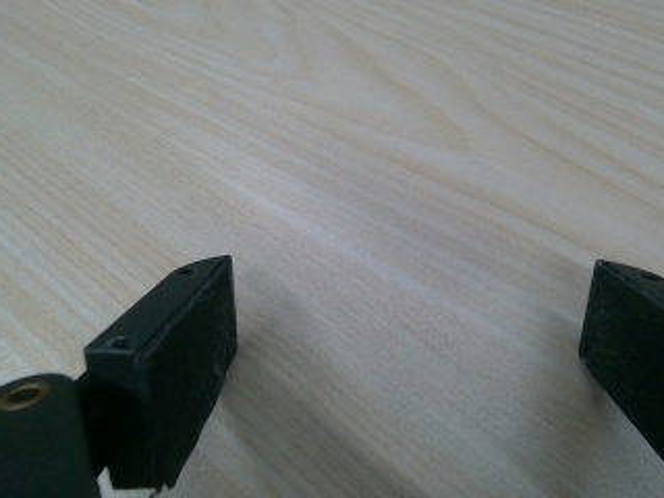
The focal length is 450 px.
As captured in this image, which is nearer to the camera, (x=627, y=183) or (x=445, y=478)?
(x=445, y=478)

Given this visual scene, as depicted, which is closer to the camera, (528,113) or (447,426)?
(447,426)

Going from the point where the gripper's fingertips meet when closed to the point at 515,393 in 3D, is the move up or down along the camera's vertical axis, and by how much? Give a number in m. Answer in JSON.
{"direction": "down", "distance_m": 0.025}

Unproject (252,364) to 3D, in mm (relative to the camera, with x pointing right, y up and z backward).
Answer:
(-18, -26, -103)

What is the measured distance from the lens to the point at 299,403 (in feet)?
0.322

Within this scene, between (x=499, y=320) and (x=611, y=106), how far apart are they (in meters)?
0.083

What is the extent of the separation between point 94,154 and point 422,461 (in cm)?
12.1

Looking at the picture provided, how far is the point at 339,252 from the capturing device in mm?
116

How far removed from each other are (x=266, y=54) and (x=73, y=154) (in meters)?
0.068

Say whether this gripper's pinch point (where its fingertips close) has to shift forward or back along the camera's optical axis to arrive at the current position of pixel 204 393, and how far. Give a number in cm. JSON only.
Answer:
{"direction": "back", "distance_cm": 3.6}

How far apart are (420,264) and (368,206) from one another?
0.022 m

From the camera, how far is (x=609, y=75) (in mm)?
141

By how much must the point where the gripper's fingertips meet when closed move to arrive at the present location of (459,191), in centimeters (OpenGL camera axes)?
(1.8, 2.2, -1.1)

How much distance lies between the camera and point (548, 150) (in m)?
0.128

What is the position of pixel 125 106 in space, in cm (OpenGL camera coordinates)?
(-6.4, 4.4, -14.5)

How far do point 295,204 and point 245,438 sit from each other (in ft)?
0.195

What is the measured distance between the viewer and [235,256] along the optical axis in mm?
117

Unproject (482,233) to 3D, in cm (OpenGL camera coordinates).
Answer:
(4.0, 0.4, -11.6)

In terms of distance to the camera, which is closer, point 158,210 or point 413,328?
point 413,328

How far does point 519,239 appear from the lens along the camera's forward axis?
0.375 ft

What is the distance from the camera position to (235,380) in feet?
0.334

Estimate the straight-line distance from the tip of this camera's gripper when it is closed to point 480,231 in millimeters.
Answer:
25

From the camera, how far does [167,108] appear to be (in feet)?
0.470

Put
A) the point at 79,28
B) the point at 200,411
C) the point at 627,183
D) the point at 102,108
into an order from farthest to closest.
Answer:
1. the point at 79,28
2. the point at 102,108
3. the point at 627,183
4. the point at 200,411

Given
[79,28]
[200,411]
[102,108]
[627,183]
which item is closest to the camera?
[200,411]

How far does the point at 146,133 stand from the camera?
5.47 inches
